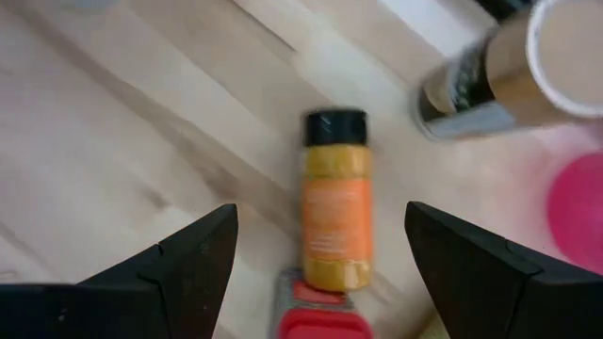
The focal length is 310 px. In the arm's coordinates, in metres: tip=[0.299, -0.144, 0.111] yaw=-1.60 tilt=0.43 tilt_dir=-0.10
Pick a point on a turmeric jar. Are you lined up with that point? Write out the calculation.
Turmeric jar: at (335, 199)
Going straight down, the gripper lands at: (313, 206)
Error right in the image ~ 0.013 m
Error up in the image ~ 0.004 m
Image right, in the arm's axes = (cos(yaw), sin(yaw)) = (cos(-1.60), sin(-1.60)) = (-0.029, -1.000)
Image up, in the arm's axes = (-sin(yaw), cos(yaw)) = (1.000, -0.029)
Move = error right * image right + error up * image up = 0.013 * (-0.029, -1.000) + 0.004 * (1.000, -0.029) = (0.004, -0.013) m
New position = tip + move = (0.299, -0.144) + (0.004, -0.013) = (0.303, -0.157) m
Distance to move = sqrt(0.004**2 + (-0.013)**2) = 0.014 m
Lined up (within 0.02 m)? 0.014 < 0.02, so yes
